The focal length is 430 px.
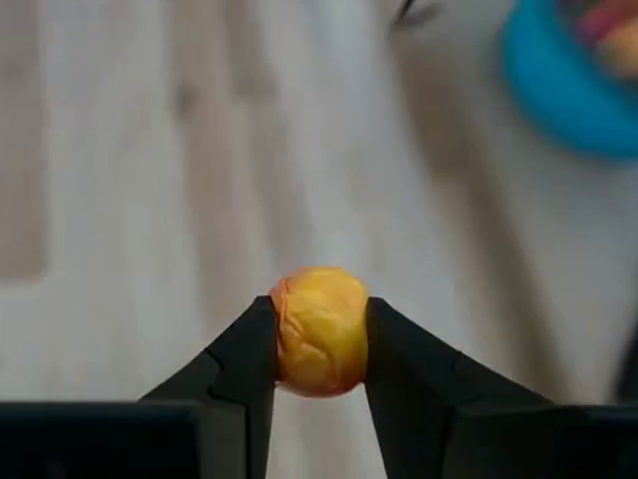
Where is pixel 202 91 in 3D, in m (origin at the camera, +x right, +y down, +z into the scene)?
(-0.086, -0.109, 0.312)

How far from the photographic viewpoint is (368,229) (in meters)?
0.310

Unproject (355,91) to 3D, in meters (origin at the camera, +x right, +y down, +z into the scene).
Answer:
(0.028, -0.116, 0.343)

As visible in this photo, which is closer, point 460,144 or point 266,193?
point 266,193

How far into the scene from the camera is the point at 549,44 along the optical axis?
25.9cm

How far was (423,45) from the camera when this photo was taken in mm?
372

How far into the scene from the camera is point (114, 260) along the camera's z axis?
262mm

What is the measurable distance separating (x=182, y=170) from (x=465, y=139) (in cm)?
22.0

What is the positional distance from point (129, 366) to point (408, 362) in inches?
8.71

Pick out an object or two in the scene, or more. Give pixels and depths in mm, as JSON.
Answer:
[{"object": "small yellow-orange fruit", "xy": [319, 331], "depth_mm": 91}]

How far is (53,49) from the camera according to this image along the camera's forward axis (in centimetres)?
29.4

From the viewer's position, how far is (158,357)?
0.252 meters

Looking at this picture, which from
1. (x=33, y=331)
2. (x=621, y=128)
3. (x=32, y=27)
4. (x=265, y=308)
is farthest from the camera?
(x=32, y=27)

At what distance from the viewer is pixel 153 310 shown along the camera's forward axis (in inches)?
10.20

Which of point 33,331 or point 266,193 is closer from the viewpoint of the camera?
point 33,331

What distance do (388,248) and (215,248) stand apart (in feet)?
0.393

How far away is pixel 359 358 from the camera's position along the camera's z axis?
0.094 meters

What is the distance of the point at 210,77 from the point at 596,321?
0.303m
